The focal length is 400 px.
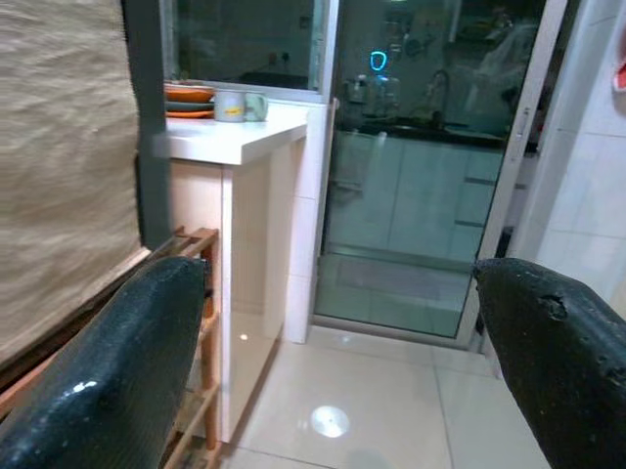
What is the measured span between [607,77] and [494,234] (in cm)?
48.4

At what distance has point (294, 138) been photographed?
39.22 inches

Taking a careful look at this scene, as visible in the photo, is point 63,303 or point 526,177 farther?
point 526,177

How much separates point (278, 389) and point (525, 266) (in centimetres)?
114.9

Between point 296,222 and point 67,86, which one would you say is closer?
point 67,86

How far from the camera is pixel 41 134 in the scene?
332 mm

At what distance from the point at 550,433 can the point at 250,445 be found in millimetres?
1033

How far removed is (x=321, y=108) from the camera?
1092mm

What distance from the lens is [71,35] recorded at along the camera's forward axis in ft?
1.152

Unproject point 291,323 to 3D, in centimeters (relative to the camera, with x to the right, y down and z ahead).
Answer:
(-7.1, 30.9, 128.7)

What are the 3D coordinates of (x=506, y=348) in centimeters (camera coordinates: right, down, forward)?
(4.3, 2.6, 8.6)

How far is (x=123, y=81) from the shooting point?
42.5 cm

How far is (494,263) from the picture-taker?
3.63 inches

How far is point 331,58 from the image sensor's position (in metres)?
1.001

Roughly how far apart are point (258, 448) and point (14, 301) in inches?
31.21

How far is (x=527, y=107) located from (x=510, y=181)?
20.2 cm

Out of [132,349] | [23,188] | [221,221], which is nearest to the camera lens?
[132,349]

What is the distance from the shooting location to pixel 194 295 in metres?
0.090

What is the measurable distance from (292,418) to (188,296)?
1074 millimetres

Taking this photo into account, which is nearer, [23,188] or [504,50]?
[23,188]

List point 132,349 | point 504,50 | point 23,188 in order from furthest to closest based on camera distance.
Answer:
point 504,50 → point 23,188 → point 132,349

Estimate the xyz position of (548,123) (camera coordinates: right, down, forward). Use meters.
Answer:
(0.627, -0.286, 1.032)

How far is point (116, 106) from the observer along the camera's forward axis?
41.8cm
